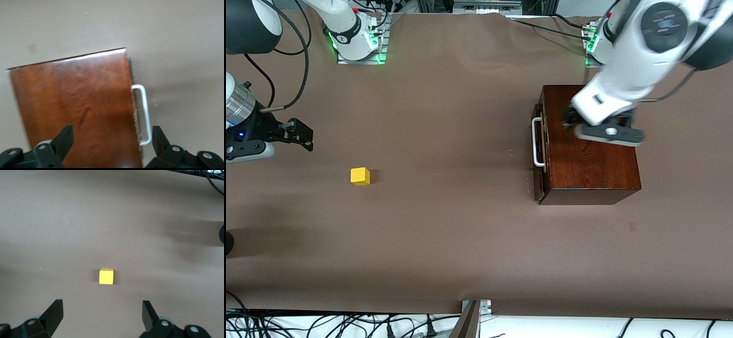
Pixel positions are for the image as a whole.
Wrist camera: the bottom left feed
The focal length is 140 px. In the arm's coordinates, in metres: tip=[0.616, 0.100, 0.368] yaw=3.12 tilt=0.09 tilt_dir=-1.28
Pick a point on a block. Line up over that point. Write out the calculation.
Block: pixel (106, 277)
Where the gripper would land: (111, 266)
Gap right in the picture ≈ -0.016 m
Gap up in the picture ≈ -0.030 m
Picture right, in the arm's axes = (cos(yaw), sin(yaw)) = (cos(3.12), sin(3.12)) = (-1.000, 0.022)
Picture up, in the arm's axes = (-sin(yaw), cos(yaw)) = (-0.022, -1.000)
Move = gap right × picture right + gap up × picture up = -0.016 × (-1.000, 0.022) + (-0.030) × (-0.022, -1.000) = (0.017, 0.030) m
Goal = tip + move = (0.616, 0.100) + (0.017, 0.030) = (0.633, 0.130) m
Distance to move = √(0.017² + 0.030²) = 0.034 m
Lined up to begin with (within 0.02 m)? 0.034 ≥ 0.02, so no
